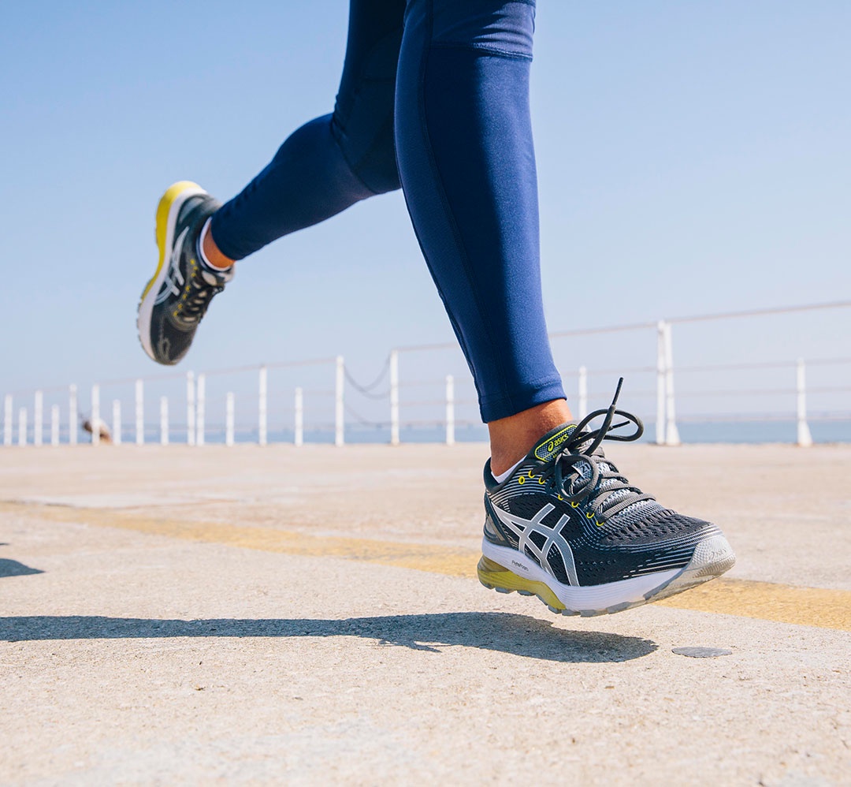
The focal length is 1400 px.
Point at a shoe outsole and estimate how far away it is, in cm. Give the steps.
Pixel: (667, 584)
Endpoints: (482, 584), (733, 564)
Apparent span = √((733 − 482)² + (584 − 564)²) = 252 px
Real span ≈ 24.6 cm
Distance from the camera = focal length × real span / apparent span = 1400 × 24.6 / 252 = 136.7 cm
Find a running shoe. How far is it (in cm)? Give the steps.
Pixel: (591, 527)
Endpoints: (486, 497), (729, 568)
Apparent span = √((729 − 486)² + (568 − 497)²) = 253 px
Real span ≈ 25.9 cm
Distance from the camera = focal length × real span / apparent span = 1400 × 25.9 / 253 = 143.3 cm
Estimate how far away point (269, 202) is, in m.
2.11
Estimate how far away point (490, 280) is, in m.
1.50
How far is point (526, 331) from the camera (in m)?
1.50
